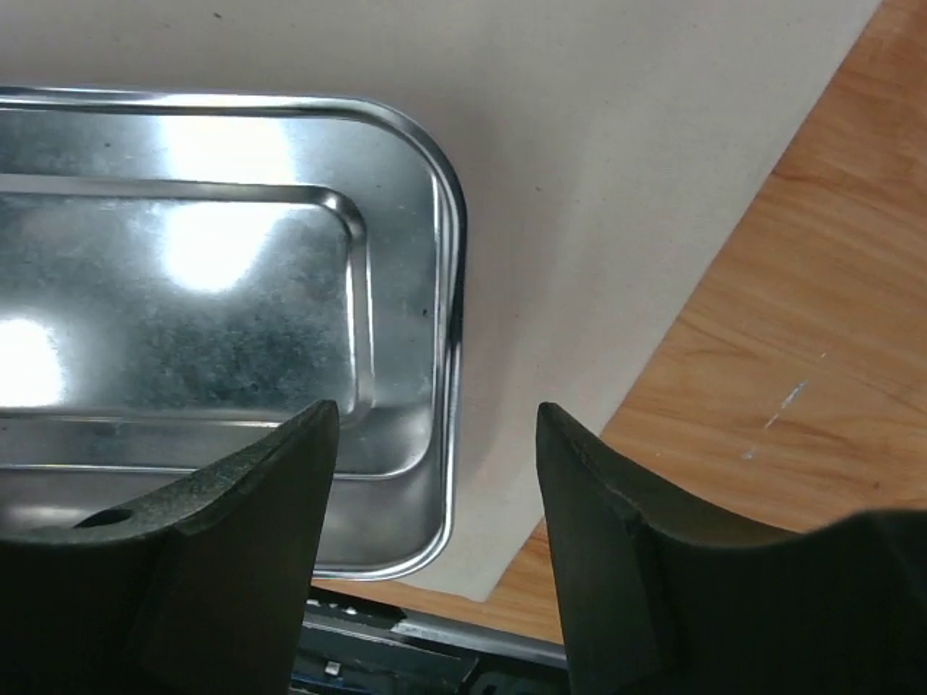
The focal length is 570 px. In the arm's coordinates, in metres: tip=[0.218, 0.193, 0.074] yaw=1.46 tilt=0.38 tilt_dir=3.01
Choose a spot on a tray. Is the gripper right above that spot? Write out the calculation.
Tray: at (174, 320)
Going straight down, the gripper lands at: (439, 328)
Gap right in the picture ≈ -0.094 m
Gap up in the picture ≈ 0.001 m
Picture right, in the arm's axes = (cos(yaw), sin(yaw)) = (cos(1.46), sin(1.46)) = (0.111, 0.994)
Picture up, in the arm's axes = (-sin(yaw), cos(yaw)) = (-0.994, 0.111)
Move = gap right * picture right + gap up * picture up = -0.094 * (0.111, 0.994) + 0.001 * (-0.994, 0.111) = (-0.011, -0.093) m
Target = tip + move = (0.218, 0.193) + (-0.011, -0.093) = (0.207, 0.100) m
Length of the move = sqrt((-0.011)^2 + (-0.093)^2) = 0.094 m
Lined up (within 0.02 m)? 0.094 >= 0.02, so no
